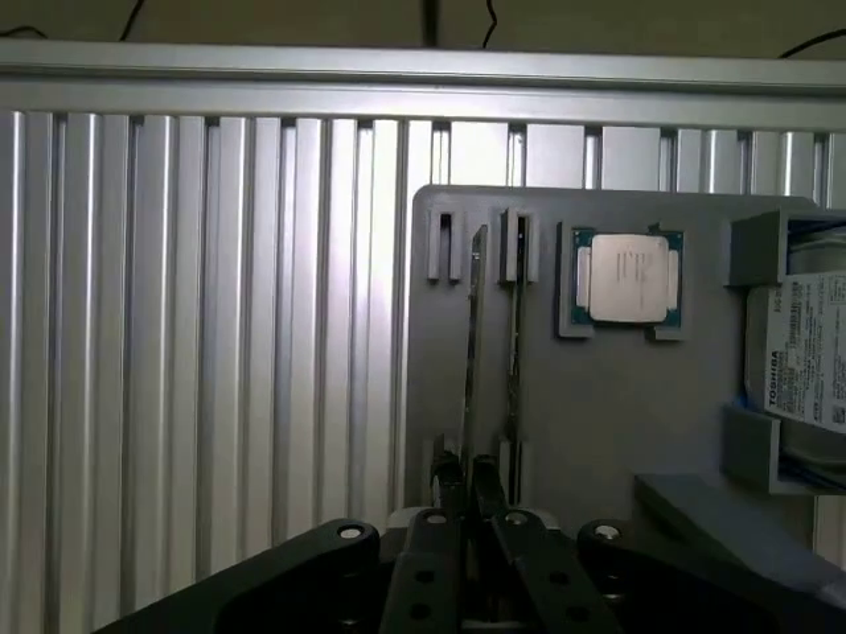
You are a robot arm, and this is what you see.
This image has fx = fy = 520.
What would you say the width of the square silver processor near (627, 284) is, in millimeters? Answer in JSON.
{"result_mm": 49}
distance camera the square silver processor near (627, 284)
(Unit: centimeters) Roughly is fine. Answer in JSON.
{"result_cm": 25}
